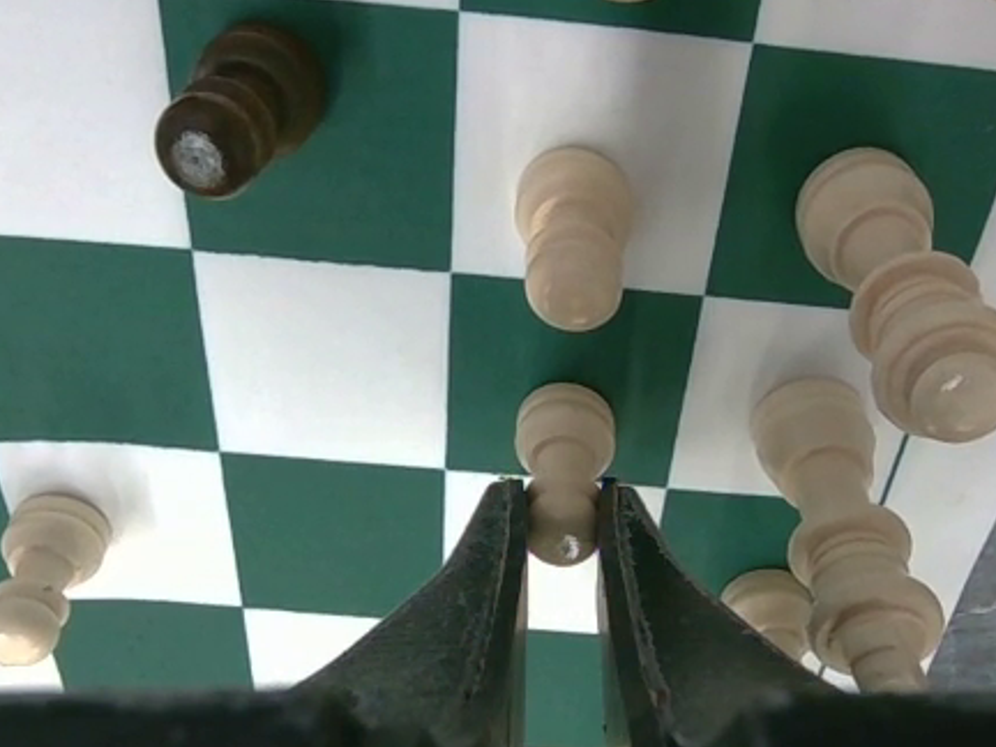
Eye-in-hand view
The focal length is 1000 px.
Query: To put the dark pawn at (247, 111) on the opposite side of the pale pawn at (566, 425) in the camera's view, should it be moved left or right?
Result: right
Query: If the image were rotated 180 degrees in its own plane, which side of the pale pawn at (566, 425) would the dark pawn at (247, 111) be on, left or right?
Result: right
